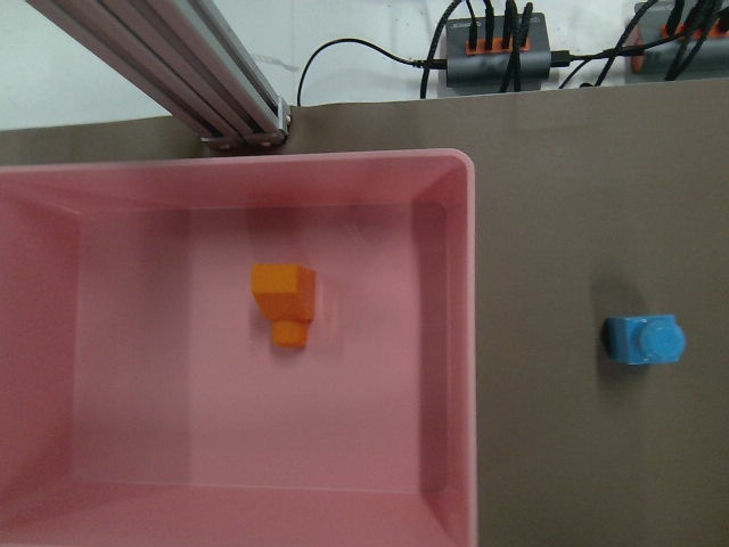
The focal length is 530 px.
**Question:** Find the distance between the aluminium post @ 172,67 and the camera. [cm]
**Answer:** ~29.2 cm.

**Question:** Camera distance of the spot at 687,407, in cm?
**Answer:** ~37.5 cm.

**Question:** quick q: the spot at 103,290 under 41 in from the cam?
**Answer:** Yes.

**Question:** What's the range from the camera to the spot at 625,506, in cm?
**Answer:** ~37.4 cm.

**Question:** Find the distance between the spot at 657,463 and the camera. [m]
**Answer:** ~0.374 m.

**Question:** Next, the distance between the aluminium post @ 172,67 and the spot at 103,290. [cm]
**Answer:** ~21.5 cm.

